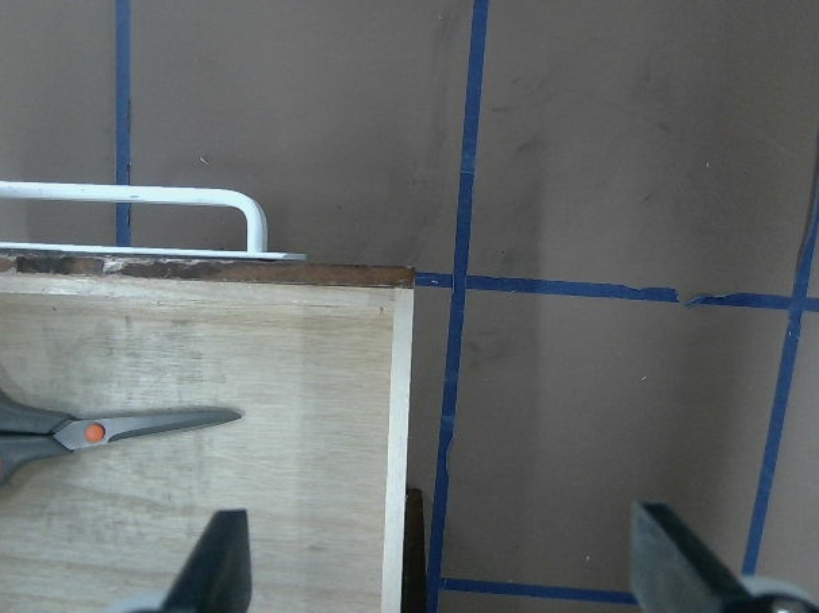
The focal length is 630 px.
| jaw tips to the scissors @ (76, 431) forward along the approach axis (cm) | 18 |
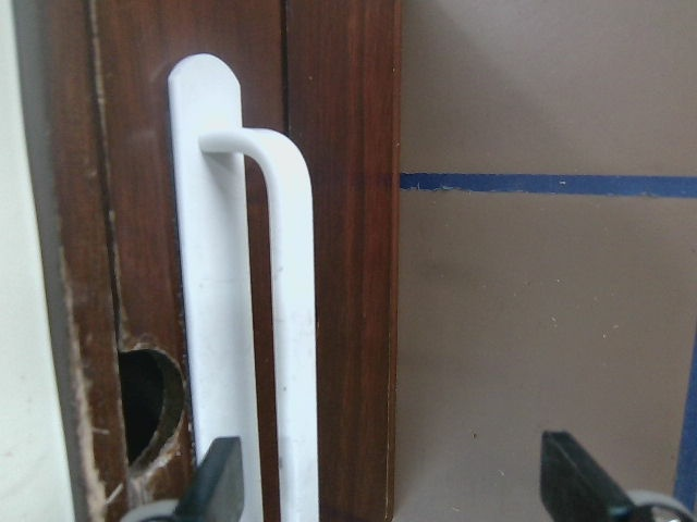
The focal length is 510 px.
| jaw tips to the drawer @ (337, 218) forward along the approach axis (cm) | 8 |
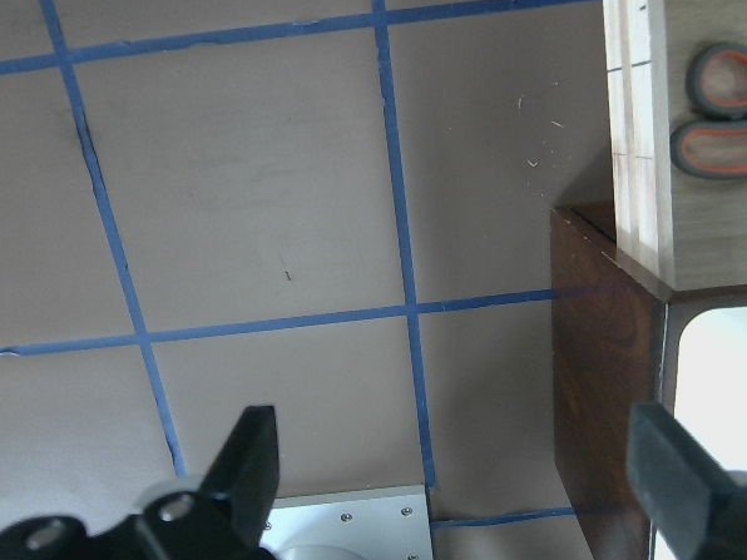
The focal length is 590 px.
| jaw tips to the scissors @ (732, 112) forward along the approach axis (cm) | 20 |
